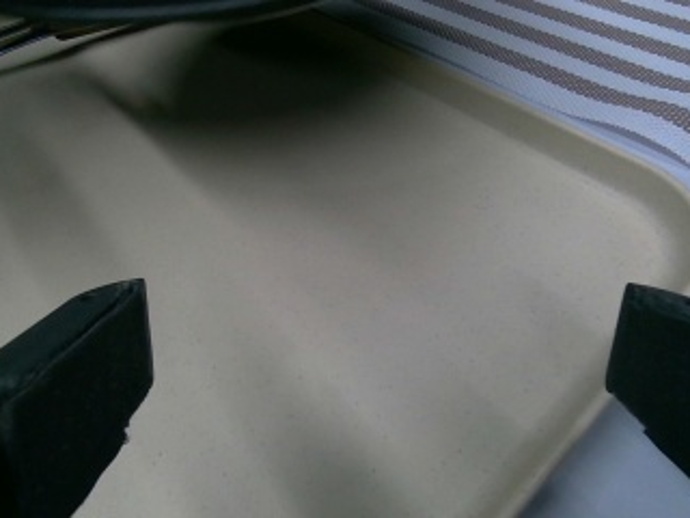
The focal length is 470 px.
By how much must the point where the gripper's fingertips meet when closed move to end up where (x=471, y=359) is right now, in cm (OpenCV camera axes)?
(3.0, 2.2, 2.2)

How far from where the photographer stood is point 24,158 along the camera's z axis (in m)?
0.210

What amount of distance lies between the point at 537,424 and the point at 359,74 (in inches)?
6.54

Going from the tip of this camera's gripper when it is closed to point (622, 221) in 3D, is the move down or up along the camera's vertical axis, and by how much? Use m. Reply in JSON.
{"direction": "up", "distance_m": 0.019}

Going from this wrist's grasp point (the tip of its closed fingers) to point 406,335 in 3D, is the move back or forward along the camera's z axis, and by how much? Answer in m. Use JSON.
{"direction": "forward", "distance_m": 0.029}

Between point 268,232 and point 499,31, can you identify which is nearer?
point 268,232

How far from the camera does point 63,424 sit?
6.0 centimetres

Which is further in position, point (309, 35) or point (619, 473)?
point (309, 35)

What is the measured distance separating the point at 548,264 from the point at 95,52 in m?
0.261

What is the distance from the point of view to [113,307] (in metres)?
0.074

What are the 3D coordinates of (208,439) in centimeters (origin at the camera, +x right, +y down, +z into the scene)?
(-3.8, 5.0, 13.0)

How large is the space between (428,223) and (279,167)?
0.065 m

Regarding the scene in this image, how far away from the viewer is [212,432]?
0.131 metres

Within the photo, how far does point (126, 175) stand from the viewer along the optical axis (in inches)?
7.71

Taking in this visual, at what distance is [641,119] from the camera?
0.612 ft

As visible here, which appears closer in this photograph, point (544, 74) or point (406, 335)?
point (406, 335)

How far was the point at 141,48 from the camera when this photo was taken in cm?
25.5

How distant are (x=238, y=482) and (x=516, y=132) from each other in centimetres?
15.4

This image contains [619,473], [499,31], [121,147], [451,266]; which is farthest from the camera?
[499,31]

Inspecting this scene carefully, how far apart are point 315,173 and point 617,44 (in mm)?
155

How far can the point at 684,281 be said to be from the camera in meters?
0.135

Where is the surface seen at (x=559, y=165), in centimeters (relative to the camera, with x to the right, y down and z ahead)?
(7.8, -3.4, 17.2)

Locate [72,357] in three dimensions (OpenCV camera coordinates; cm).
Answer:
(-3.7, 1.3, 6.2)

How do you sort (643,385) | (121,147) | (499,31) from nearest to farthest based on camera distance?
(643,385) → (121,147) → (499,31)

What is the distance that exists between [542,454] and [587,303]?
0.164ft

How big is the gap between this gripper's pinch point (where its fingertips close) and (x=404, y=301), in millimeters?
39

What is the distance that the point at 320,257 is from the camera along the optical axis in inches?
6.34
